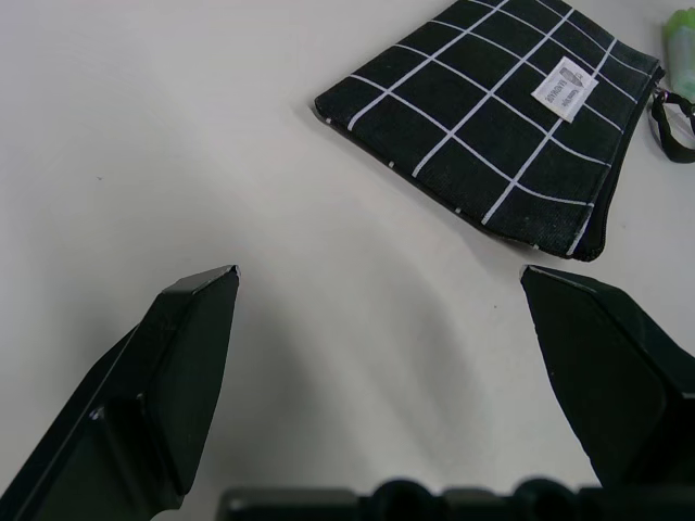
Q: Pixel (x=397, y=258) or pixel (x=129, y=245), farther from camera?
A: pixel (x=397, y=258)
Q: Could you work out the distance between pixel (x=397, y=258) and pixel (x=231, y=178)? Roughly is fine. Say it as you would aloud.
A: seven centimetres
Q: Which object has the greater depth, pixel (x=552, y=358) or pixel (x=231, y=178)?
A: pixel (x=231, y=178)
